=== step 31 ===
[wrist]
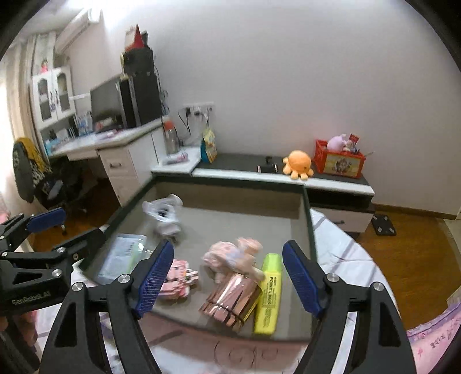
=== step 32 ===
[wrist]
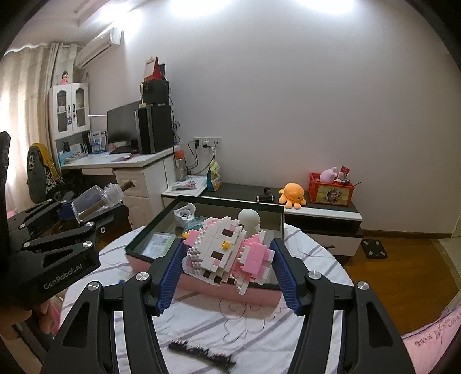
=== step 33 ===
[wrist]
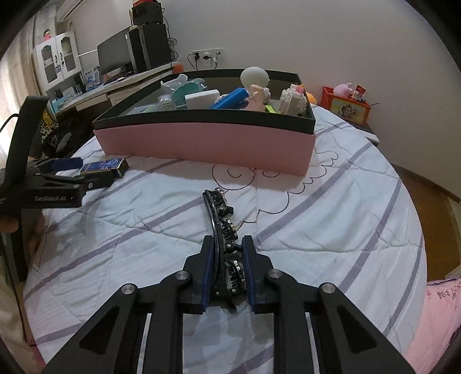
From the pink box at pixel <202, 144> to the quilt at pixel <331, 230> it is 13.7 cm.
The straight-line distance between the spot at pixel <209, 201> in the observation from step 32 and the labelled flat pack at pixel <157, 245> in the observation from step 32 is 17.9 cm.
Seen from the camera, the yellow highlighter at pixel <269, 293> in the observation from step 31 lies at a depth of 16.4 cm.
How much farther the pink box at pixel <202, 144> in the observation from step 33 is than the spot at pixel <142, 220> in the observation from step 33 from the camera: 2.8 cm.
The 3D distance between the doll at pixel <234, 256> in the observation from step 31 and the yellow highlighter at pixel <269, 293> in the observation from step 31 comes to 5.7 cm.
